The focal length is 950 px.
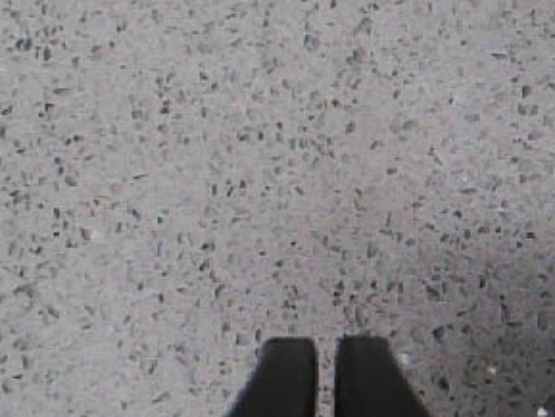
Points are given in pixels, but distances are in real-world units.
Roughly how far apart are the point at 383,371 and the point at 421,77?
0.426 feet

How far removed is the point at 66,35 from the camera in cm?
23.0

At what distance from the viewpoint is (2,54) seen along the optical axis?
0.23 metres

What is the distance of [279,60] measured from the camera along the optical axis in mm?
226

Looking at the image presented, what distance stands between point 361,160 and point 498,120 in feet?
0.11

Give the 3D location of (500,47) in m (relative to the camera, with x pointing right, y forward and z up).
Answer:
(0.054, 0.225, 0.039)

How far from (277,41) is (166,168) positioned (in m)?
0.04

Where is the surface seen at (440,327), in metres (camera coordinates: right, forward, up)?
(0.036, 0.210, -0.026)

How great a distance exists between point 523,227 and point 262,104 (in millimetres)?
67

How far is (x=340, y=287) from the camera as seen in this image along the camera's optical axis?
0.21 m

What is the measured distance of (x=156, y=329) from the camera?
0.699ft

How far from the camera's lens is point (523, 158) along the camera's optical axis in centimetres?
21.8

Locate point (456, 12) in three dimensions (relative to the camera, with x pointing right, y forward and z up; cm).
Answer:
(4.3, 22.7, 4.8)

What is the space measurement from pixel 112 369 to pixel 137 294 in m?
0.02

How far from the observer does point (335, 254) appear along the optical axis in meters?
0.21

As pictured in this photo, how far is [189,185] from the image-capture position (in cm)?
22.0

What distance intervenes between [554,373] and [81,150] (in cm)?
11.8

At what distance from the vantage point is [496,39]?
22.5cm
